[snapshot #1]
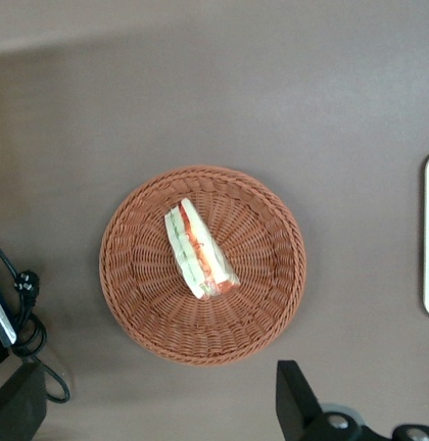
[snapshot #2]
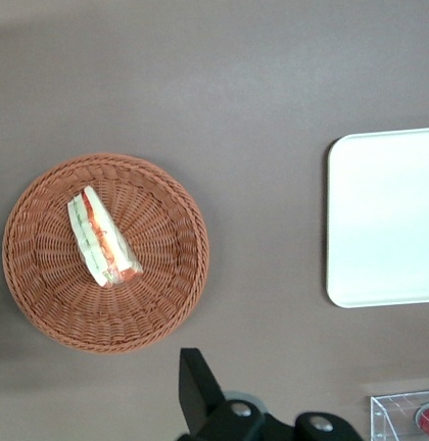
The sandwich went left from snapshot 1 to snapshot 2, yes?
Yes.
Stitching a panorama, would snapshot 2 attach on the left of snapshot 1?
No.
